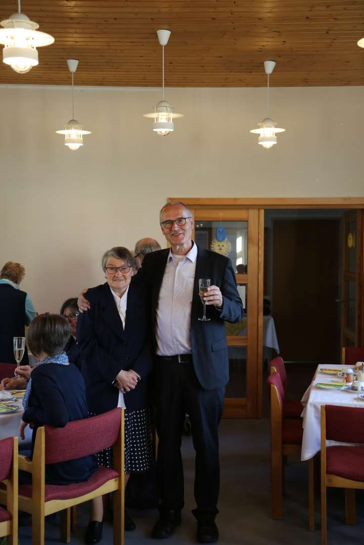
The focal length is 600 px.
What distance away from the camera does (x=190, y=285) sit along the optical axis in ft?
11.5

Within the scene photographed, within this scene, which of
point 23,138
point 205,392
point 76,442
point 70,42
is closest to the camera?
point 76,442

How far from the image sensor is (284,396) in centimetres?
452

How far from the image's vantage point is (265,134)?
18.2 ft

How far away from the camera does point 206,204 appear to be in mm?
6359

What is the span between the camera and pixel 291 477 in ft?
15.1

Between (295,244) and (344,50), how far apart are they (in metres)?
4.84

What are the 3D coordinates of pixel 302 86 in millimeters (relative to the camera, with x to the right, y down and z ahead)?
(1264, -1952, 6293)

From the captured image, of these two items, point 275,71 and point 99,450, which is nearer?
point 99,450

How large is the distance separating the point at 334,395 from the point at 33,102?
172 inches

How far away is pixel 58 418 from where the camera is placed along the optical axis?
2775 mm

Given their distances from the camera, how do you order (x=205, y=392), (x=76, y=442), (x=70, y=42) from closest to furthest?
(x=76, y=442) < (x=205, y=392) < (x=70, y=42)

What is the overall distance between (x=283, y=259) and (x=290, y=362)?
5.52ft

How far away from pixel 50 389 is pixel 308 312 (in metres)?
7.38

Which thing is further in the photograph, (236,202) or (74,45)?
(236,202)

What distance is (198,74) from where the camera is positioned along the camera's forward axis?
5816 mm

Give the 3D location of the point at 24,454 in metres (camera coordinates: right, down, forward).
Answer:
(-0.89, 1.02, 3.38)

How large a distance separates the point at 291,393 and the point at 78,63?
4.66m

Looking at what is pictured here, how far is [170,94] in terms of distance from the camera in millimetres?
6352

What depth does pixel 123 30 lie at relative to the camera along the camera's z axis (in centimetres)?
466

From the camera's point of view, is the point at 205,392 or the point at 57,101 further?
the point at 57,101

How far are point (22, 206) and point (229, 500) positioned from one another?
3.73 m

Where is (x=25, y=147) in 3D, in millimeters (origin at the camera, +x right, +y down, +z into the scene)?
(-1649, -1320, 6309)
